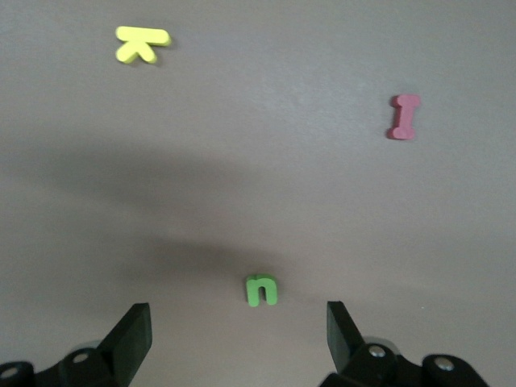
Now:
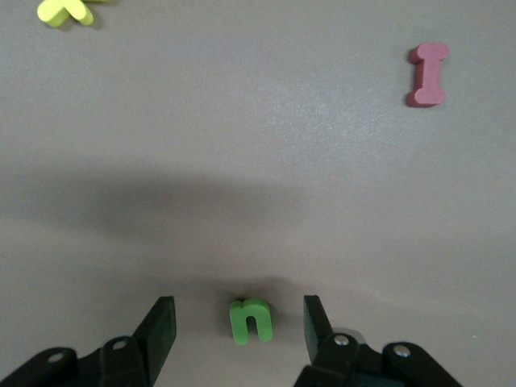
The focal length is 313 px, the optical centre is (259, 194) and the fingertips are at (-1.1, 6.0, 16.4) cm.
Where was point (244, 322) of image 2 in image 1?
[256, 290]
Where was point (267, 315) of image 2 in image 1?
[274, 285]
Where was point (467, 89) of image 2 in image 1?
[432, 130]
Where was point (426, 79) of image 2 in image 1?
[402, 120]
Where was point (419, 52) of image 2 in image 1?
[399, 101]
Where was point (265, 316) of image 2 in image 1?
[272, 286]
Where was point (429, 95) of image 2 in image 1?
[403, 132]
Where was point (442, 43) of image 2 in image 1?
[416, 95]
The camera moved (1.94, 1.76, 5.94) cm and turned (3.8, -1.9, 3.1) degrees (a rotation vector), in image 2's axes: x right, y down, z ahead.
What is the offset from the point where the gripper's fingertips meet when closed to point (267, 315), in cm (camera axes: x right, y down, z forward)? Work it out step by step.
In image 1: (274, 285)
Lens distortion: small
Without the rotation = (274, 285) rotated by (-3.8, 1.9, -3.1) degrees = (290, 307)
Shift in x = 290 - 267 = 23 px
Pixels from centre = 290 - 259 = 31 px
Depth = (focal length × move right - pixels from centre × move ahead) / shift = (313 × 1.94 - 31 × 5.94) / 23 = (607.22 - 184.14) / 23 = 423.08 / 23 = 18.4 cm
Right of the camera = (x - centre x) × depth / focal length = (267 - 259) × 18.4 / 313 = 0.5 cm
Down from the camera = (y - centre y) × depth / focal length = (315 - 194) × 18.4 / 313 = 7.1 cm
Offset = (right, down, depth) - fingertips = (0.5, 7.1, 18.4) - (-1.1, 6.0, 16.4) = (1.6, 1.1, 2.0) cm
Is that point where the fingertips would close? no
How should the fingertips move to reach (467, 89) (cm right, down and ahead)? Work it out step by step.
In image 1: (432, 130)
Lens distortion: small
Without the rotation = (432, 130) rotated by (-3.8, 1.9, -3.1) degrees = (440, 141)
Shift in y = 141 - 89 = 52 px
Pixels from centre = 141 - 194 = -53 px
Depth = (focal length × move down - pixels from centre × move ahead) / shift = (313 × 1.76 - (-53) × 5.94) / 52 = (550.88 - (-314.82)) / 52 = 865.7 / 52 = 16.6 cm
Right of the camera = (x - centre x) × depth / focal length = (467 - 259) × 16.6 / 313 = 11.0 cm
Down from the camera = (y - centre y) × depth / focal length = (89 - 194) × 16.6 / 313 = -5.6 cm
Offset = (right, down, depth) - fingertips = (11.0, -5.6, 16.6) - (-1.1, 6.0, 16.4) = (12.1, -11.6, 0.2) cm
Is that point where the fingertips would close? no
